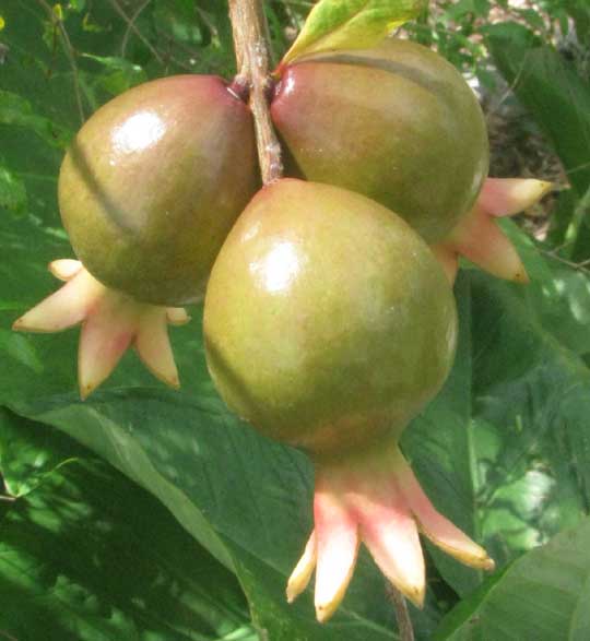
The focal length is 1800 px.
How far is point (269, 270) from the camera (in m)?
0.35
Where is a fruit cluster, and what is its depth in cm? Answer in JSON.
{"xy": [298, 271], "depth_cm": 34.7}
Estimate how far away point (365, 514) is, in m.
0.36
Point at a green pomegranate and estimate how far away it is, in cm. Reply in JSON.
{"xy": [338, 369], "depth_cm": 34.6}
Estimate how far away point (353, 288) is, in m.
0.34
